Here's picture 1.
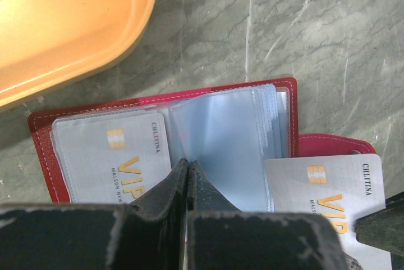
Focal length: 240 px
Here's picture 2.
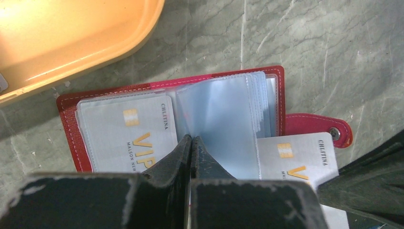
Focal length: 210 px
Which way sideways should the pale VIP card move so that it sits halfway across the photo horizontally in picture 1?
right
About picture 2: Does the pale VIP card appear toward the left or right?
left
